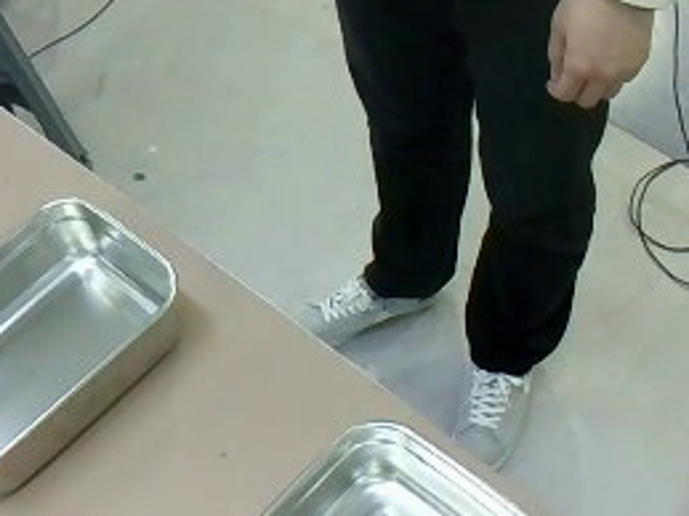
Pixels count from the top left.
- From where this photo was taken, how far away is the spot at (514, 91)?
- About 39.8 inches.
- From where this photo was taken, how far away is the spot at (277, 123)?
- About 78.3 inches.
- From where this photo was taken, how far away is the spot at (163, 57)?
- About 84.3 inches.
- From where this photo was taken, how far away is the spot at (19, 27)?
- About 88.6 inches.
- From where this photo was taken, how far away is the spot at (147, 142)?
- About 78.3 inches.
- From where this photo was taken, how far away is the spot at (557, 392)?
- About 61.9 inches.
